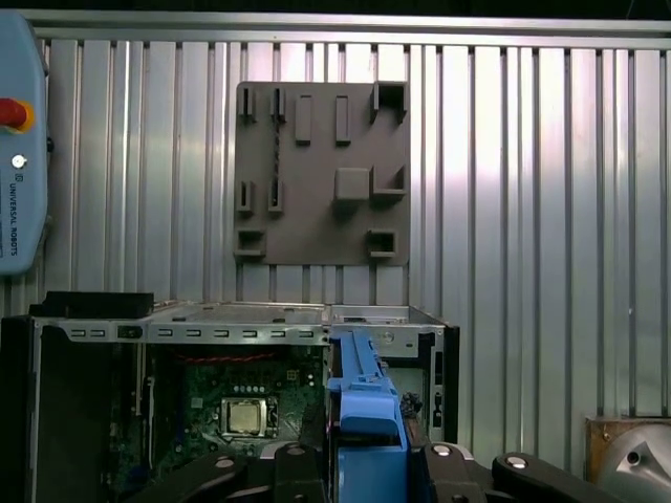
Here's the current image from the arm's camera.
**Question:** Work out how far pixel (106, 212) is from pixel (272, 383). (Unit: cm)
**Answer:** About 28.4 cm, straight-line.

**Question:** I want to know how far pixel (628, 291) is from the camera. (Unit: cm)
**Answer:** About 50.0 cm.

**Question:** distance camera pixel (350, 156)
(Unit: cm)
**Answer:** Approximately 49.1 cm.

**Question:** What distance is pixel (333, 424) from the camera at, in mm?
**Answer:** About 132 mm from the camera.

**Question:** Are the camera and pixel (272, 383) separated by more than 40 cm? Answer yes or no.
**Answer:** yes

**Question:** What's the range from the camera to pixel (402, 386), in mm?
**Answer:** Close to 339 mm.

